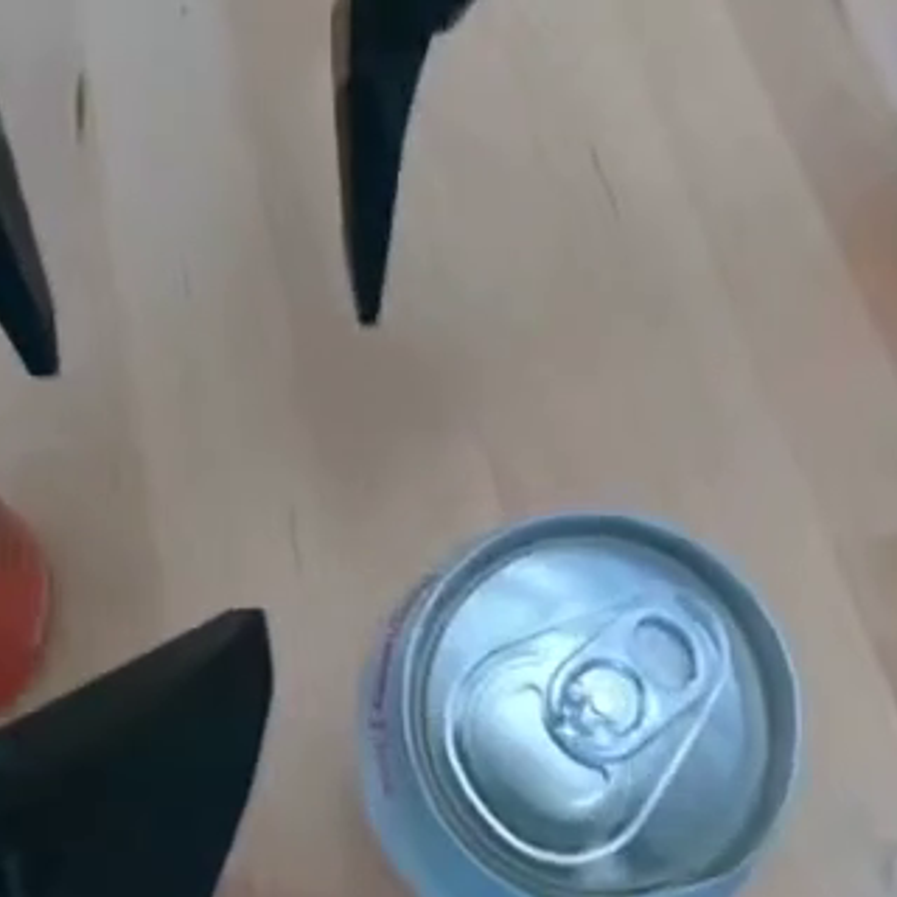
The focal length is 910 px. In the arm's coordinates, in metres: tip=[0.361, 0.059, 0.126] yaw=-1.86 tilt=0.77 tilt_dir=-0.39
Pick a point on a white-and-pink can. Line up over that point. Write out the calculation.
White-and-pink can: at (578, 735)
Going straight down, the gripper lands at: (569, 695)
Error right in the picture ≈ 0.001 m
Error up in the picture ≈ -0.005 m
Picture right, in the arm's axes = (cos(yaw), sin(yaw)) = (cos(-1.86), sin(-1.86)) = (-0.285, -0.958)
Picture up, in the arm's axes = (-sin(yaw), cos(yaw)) = (0.958, -0.285)
Move = error right × picture right + error up × picture up = 0.001 × (-0.285, -0.958) + (-0.005) × (0.958, -0.285) = (-0.005, 0.000) m
New position = tip + move = (0.361, 0.059) + (-0.005, 0.000) = (0.356, 0.059) m
Distance to move = √((-0.005)² + 0.000²) = 0.005 m
Lined up before moving (within 0.02 m)? 0.005 < 0.02, so yes
